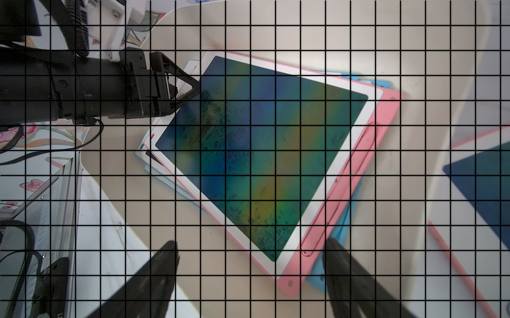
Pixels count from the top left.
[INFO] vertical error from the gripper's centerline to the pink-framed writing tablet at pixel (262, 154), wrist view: up: 0.006 m
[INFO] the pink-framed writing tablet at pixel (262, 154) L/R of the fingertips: right
